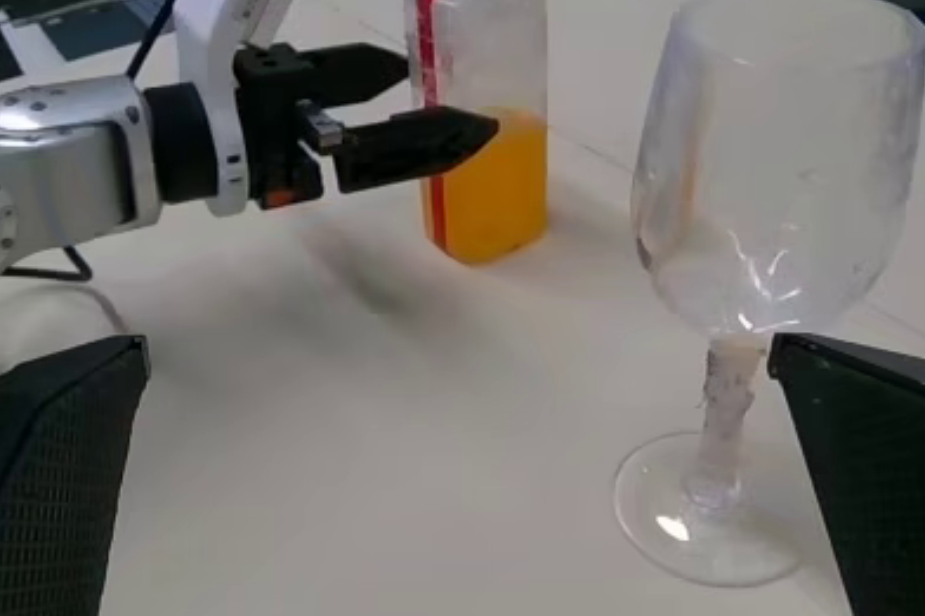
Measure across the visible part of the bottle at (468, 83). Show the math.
Physical size ≈ 5.9 cm
Edge pixels: (411, 83), (546, 83)
Size in pixels = 546 - 411 = 135 px
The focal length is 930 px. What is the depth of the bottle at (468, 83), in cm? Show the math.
Depth = focal length × physical size / size in pixels = 930 × 5.9 / 135 = 40.6 cm
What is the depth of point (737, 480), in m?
0.304
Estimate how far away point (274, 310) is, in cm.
42.0
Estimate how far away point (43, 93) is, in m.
0.339
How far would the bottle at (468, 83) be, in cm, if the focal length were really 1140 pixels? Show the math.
Depth = focal length × physical size / size in pixels = 1140 × 5.9 / 135 = 49.8 cm
